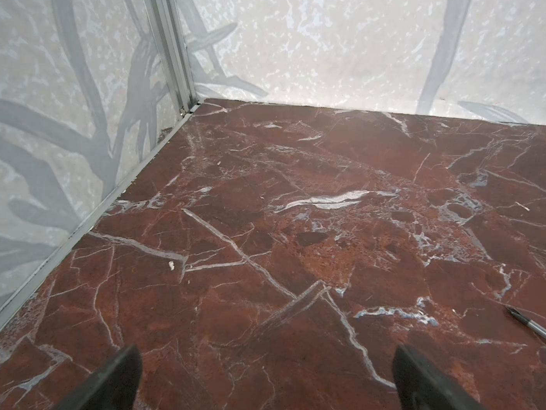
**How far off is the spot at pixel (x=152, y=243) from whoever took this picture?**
roughly 0.233 meters

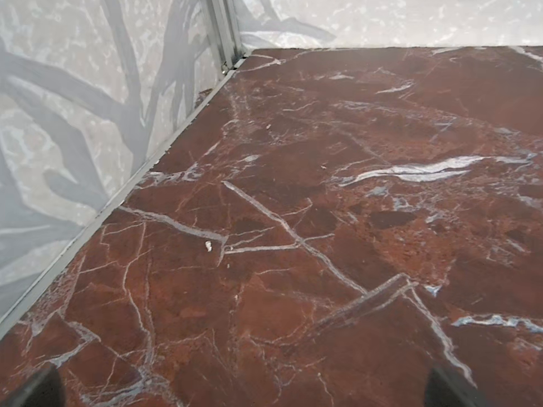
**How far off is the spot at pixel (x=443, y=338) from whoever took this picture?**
roughly 0.194 meters

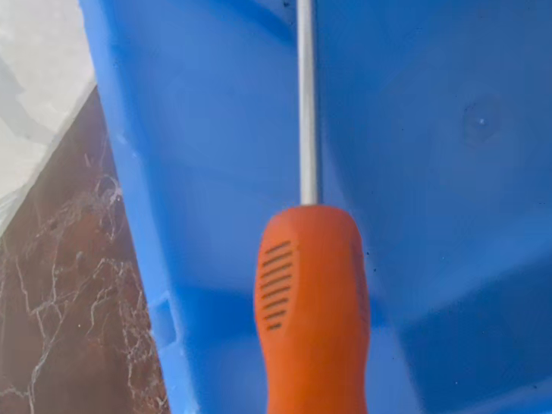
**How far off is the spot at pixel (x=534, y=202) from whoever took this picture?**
roughly 0.181 meters

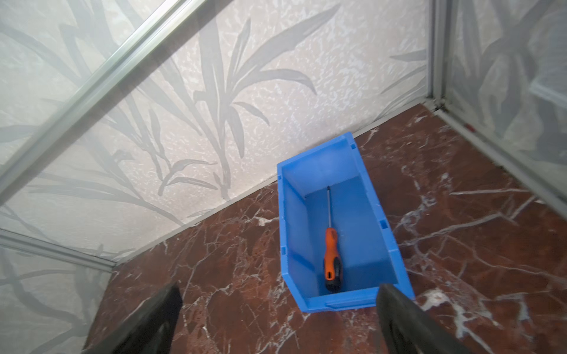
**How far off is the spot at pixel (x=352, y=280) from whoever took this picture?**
roughly 0.331 meters

